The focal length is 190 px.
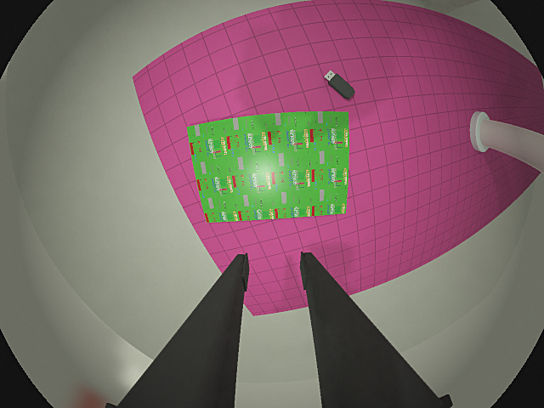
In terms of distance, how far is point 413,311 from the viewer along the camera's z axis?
156.5 cm

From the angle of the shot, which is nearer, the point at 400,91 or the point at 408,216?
the point at 400,91

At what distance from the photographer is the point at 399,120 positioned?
0.220 m

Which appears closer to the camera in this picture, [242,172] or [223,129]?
[223,129]

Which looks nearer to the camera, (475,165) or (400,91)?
(400,91)

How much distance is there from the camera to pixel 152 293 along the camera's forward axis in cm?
143.4

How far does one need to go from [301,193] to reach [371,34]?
10.98 inches

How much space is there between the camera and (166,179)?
95.6 cm

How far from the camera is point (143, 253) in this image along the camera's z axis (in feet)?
3.966

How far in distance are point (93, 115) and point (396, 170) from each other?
1636mm

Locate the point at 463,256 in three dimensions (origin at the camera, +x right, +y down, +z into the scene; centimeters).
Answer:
(213.1, 58.1, 121.6)

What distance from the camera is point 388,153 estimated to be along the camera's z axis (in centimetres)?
24.4

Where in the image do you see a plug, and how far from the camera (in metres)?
[339,85], 0.200 metres

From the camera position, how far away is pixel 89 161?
0.892 m

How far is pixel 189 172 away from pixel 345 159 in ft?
0.756

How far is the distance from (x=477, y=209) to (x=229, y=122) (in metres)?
0.619

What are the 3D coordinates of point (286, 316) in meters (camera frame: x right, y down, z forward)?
(0.126, 1.010, 1.456)

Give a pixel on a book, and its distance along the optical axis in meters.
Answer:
(272, 166), 0.248 meters

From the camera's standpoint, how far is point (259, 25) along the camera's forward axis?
0.173 m
